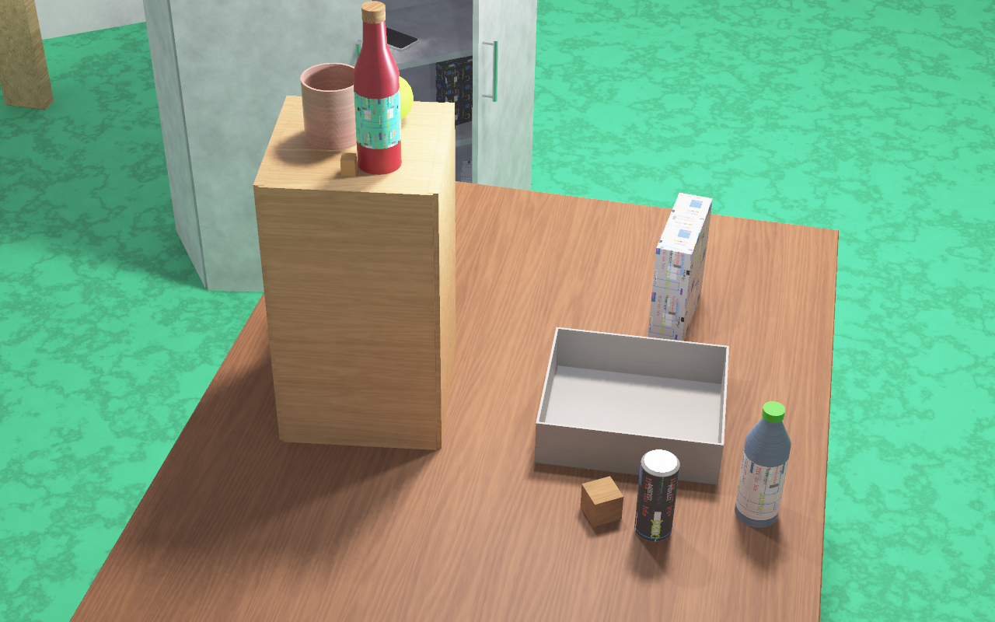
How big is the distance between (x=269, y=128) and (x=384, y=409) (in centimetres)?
140.4

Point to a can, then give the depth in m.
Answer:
(656, 495), 1.960 m

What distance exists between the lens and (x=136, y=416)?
3.257 m

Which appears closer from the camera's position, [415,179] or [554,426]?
[415,179]

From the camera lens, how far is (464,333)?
2394mm

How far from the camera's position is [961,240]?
12.717 ft

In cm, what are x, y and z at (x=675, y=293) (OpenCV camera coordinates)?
(28.6, -2.8, 230.0)

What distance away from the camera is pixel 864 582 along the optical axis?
2886mm

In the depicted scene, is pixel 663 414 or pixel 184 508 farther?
pixel 663 414

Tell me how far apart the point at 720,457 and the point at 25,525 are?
5.255 ft

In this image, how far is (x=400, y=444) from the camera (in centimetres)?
216.2

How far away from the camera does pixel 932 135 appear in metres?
4.327

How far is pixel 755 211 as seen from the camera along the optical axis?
3.979 meters

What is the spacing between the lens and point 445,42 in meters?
3.617

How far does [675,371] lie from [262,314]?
70.2 cm

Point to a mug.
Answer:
(329, 106)

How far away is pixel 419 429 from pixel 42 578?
112.9 centimetres

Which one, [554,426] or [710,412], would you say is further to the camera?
[710,412]

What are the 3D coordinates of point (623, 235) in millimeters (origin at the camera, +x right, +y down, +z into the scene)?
(231, -139, 2636)
